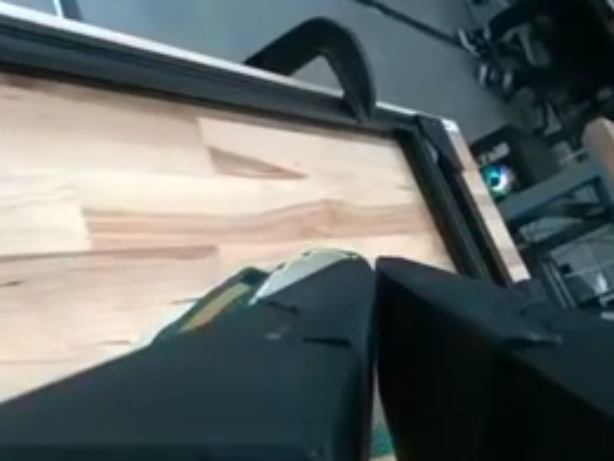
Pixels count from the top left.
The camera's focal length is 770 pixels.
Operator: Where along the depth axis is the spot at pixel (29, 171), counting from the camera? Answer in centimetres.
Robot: The camera is 36.0 centimetres from the spot at pixel (29, 171).
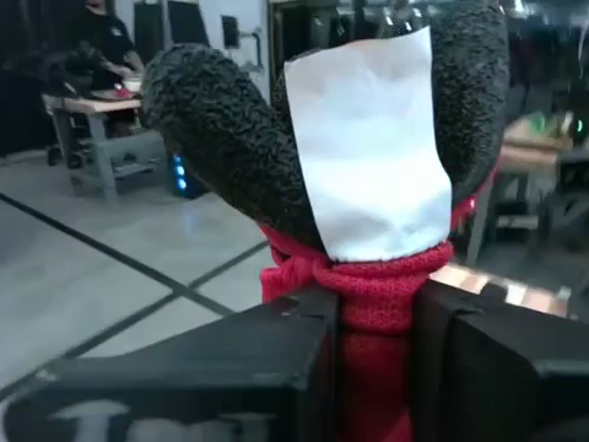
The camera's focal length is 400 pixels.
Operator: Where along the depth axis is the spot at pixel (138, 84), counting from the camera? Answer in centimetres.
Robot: The camera is 325.2 centimetres from the spot at pixel (138, 84).
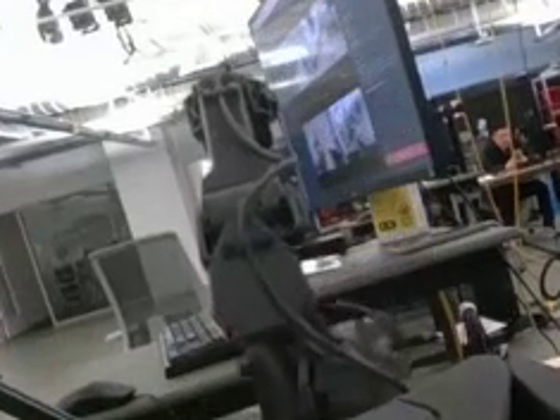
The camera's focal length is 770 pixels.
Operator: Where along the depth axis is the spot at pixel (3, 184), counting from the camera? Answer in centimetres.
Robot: The camera is 508.0 centimetres from the spot at pixel (3, 184).
